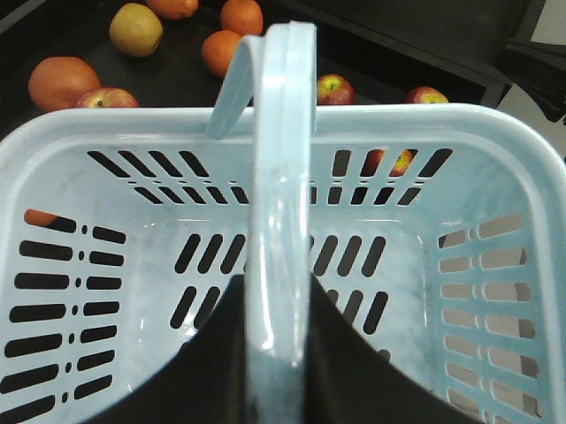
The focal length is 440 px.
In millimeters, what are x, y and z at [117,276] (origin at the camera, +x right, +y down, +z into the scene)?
(-110, 59, 312)

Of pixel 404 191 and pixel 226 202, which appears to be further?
pixel 226 202

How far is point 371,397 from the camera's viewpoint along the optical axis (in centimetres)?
6.5

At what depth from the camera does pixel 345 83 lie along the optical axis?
644 millimetres

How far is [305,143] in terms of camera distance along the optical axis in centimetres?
10.2

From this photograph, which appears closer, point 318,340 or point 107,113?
point 318,340

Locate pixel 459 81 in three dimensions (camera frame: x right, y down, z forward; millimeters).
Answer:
(292, -174, 688)

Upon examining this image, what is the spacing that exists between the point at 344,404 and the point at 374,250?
0.266 meters

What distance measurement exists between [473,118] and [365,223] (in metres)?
0.140

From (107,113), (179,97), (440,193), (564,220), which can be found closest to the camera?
(564,220)

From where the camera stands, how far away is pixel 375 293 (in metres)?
0.314

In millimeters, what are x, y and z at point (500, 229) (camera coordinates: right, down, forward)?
(122, 19, 236)

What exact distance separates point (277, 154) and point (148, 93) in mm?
666

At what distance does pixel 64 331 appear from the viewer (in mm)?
257

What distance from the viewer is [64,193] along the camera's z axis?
0.812 ft

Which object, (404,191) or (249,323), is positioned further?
(404,191)

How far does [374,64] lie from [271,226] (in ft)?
2.313

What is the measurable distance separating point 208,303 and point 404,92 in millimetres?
561

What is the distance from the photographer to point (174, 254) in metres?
0.333

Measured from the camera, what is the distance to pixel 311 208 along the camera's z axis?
1.068 feet

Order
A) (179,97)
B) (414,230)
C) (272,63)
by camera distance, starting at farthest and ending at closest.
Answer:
(179,97), (414,230), (272,63)

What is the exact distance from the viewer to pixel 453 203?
267 millimetres
